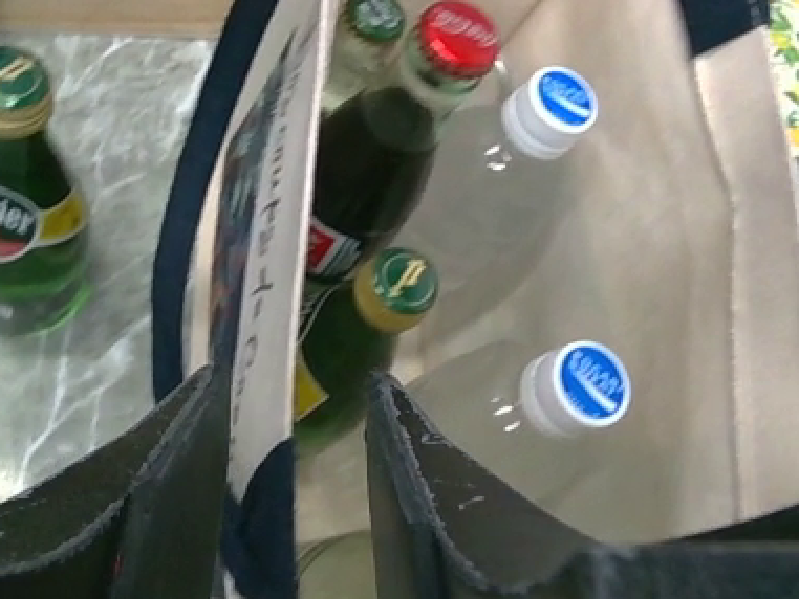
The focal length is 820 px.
Q1. How far into the scene is the Chang bottle at pixel <368, 32>, counting from the camera? Reply in plain English.
A1. Looks like 34.8 cm.

Q2. How wide is the green Chang cap at pixel <397, 283>, so I know how far to open the claw? Reply in plain English.
A2. Something like 2.9 cm.

Q3. Determine whether the Coca-Cola bottle at pixel <378, 143> is narrower than 8 cm. Return a boolean.
A3. true

